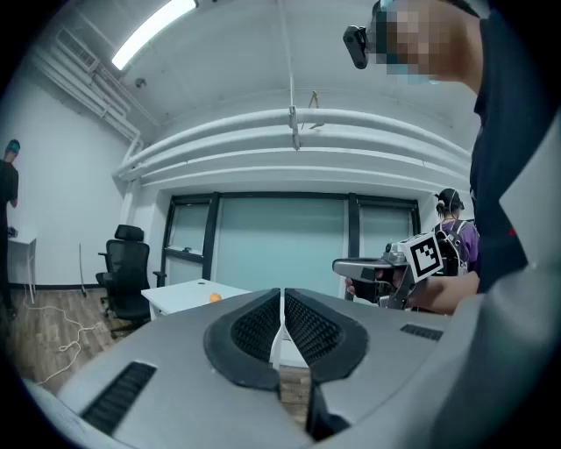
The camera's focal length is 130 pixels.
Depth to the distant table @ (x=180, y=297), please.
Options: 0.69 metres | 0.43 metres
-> 0.69 metres
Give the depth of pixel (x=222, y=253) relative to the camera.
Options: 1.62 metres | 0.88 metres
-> 1.62 metres
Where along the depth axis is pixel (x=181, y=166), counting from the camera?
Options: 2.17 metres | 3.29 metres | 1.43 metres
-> 1.43 metres
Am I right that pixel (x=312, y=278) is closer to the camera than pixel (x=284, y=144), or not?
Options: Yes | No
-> No
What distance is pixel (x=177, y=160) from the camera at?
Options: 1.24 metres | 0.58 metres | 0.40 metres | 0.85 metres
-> 1.24 metres
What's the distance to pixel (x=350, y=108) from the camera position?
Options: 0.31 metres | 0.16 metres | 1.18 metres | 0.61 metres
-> 1.18 metres
